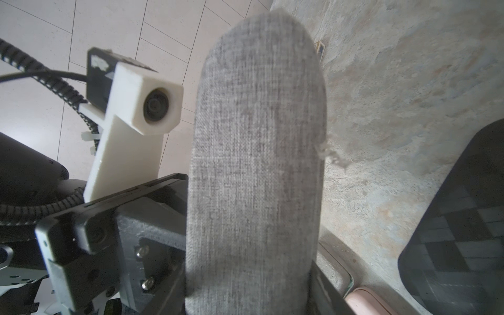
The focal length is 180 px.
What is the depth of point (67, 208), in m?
0.113
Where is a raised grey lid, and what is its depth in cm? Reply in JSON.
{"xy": [256, 164], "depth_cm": 6.5}
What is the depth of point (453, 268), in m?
0.141
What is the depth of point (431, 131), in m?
0.192
